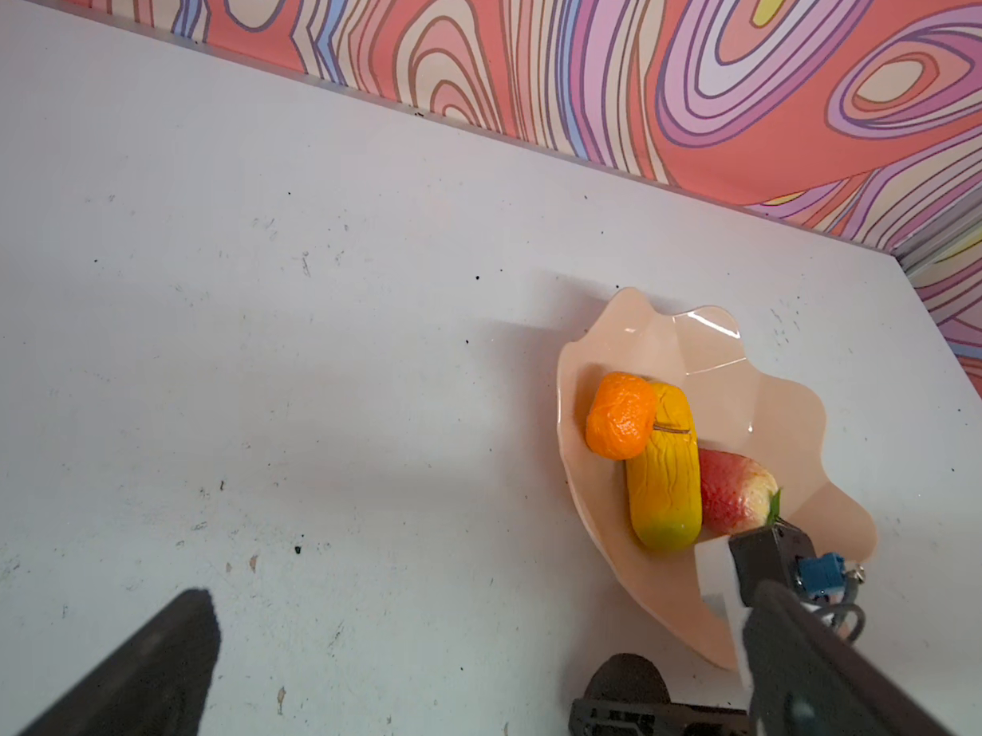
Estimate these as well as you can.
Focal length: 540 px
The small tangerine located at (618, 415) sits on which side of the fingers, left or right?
Right.
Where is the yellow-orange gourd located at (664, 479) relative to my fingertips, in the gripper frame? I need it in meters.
Right by 0.135m, down by 0.168m, forward by 0.218m.
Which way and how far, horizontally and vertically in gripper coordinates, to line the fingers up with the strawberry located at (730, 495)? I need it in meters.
Right by 0.184m, down by 0.184m.
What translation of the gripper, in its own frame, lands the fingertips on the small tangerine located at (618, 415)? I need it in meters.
Right by 0.101m, down by 0.125m, forward by 0.228m.
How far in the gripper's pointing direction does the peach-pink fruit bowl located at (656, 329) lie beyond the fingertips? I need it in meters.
~0.330m.
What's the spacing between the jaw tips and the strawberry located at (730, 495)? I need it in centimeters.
~34.1cm.
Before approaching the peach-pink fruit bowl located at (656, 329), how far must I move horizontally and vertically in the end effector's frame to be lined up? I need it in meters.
Right by 0.158m, down by 0.119m.
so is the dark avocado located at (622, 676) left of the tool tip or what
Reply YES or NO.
NO.
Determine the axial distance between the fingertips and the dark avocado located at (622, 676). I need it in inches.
~5.1in.
